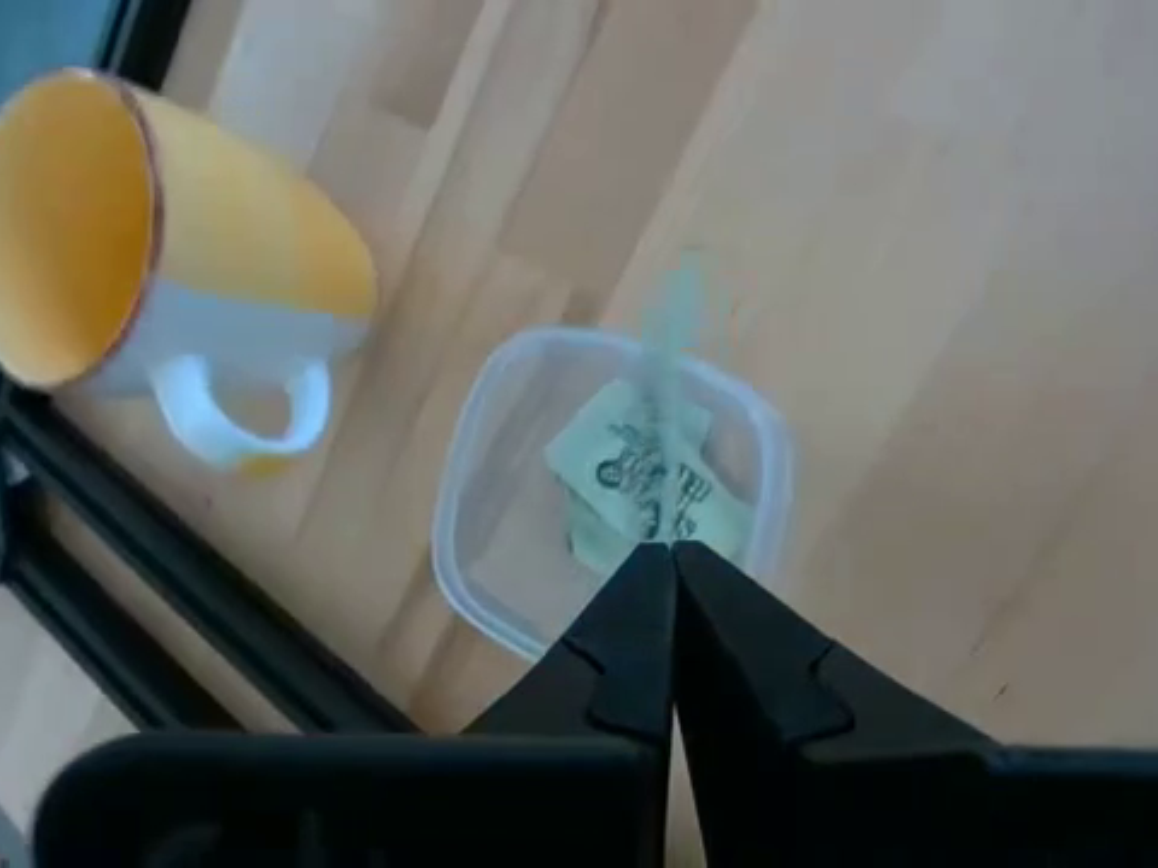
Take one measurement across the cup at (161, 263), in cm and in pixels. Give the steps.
Actual size ≈ 8.2 cm
Edge pixels: (107, 392), (219, 127)
Size in pixels = √((219 - 107)² + (392 - 127)²) = 288 px
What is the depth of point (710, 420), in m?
0.23
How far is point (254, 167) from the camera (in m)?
0.23
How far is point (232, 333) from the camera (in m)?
0.22
